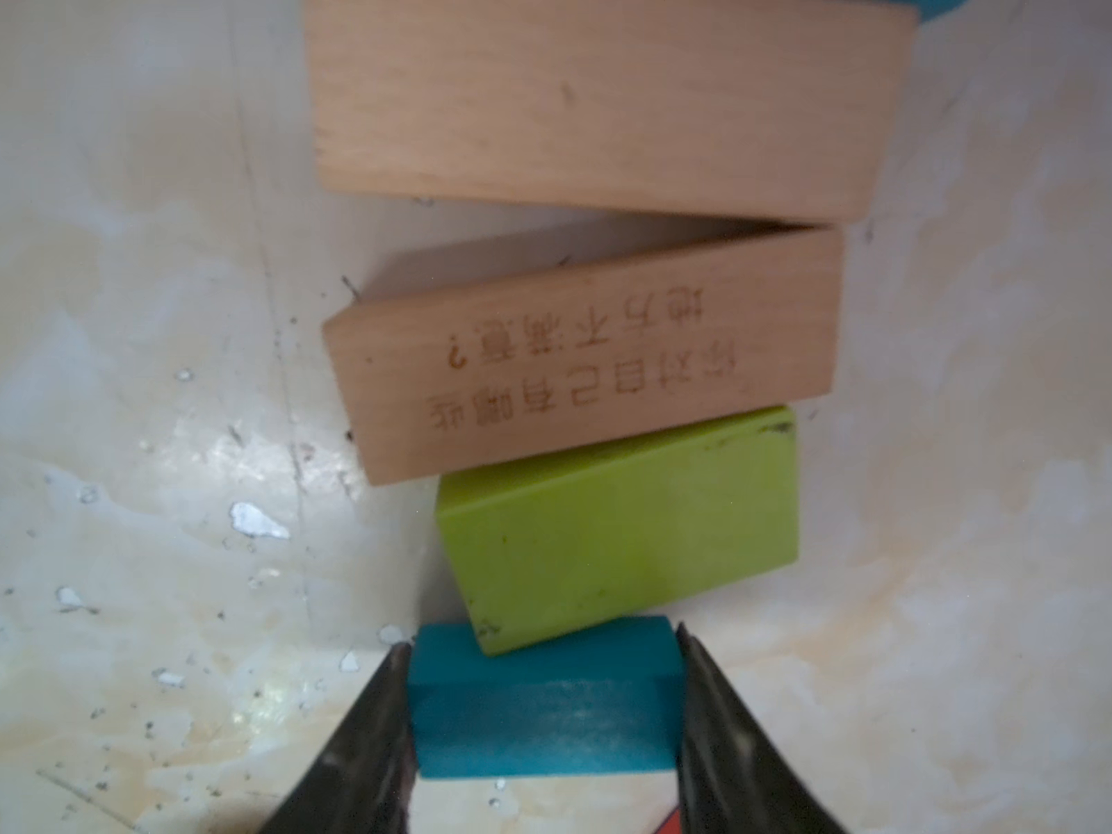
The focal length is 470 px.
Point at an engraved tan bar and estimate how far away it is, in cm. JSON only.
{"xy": [582, 362], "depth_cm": 7.1}
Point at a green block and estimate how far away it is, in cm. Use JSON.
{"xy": [616, 527], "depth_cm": 8.1}
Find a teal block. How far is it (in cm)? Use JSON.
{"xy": [542, 714], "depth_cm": 8.3}
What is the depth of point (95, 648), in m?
0.09
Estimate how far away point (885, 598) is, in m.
0.11
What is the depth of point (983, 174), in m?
0.08
